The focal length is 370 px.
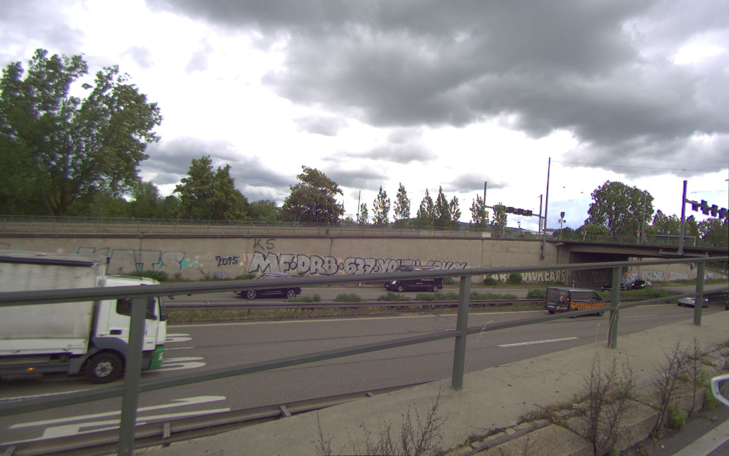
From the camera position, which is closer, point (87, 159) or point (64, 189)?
point (87, 159)

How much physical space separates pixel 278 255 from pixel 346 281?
691cm

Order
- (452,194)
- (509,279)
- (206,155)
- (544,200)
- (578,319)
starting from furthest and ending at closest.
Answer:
(452,194) > (544,200) > (509,279) > (206,155) > (578,319)

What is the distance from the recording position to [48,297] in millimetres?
10339

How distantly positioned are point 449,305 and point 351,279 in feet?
48.2

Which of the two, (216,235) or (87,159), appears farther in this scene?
(87,159)

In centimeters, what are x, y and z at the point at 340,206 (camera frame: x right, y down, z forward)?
(-337, -295, 4763)

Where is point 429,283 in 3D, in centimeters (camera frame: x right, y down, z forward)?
(608, 496, 3670)

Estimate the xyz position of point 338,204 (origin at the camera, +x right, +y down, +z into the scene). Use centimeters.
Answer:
(-376, -330, 4838)

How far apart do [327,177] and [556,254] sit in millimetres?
37481

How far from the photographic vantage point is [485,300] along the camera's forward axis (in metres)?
28.4

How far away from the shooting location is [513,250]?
172 ft

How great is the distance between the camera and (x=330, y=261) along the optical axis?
122ft

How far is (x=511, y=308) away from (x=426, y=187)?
35.0 m

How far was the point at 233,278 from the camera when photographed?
31618mm

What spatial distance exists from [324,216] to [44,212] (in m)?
29.2

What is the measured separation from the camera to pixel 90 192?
137 ft

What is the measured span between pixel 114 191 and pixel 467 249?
139 feet

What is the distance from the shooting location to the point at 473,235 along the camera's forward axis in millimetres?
47888

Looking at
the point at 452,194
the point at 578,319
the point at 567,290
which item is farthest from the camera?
the point at 452,194

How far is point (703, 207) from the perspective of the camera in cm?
5157

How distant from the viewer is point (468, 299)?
26537 millimetres

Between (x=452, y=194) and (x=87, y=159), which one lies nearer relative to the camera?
(x=87, y=159)
